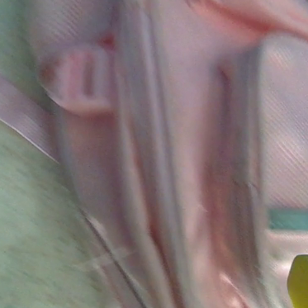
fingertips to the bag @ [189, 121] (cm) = 7.6
